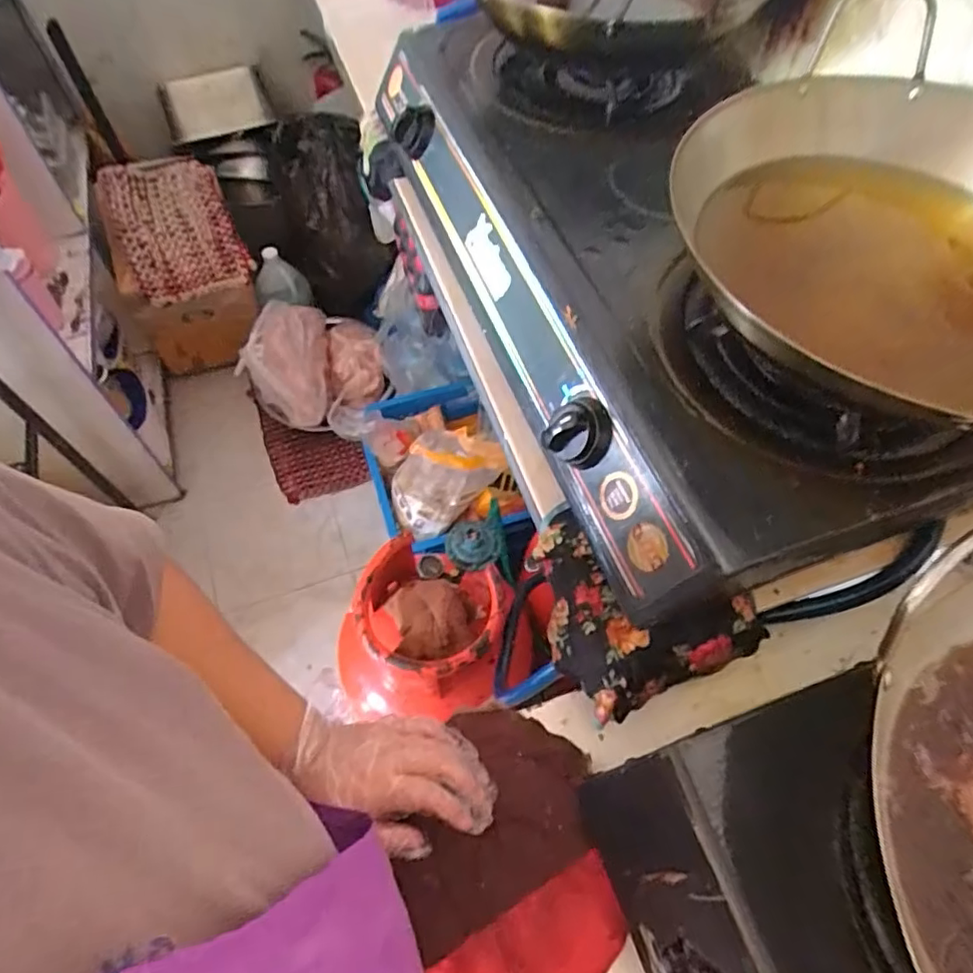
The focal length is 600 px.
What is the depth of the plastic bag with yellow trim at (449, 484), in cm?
109.8
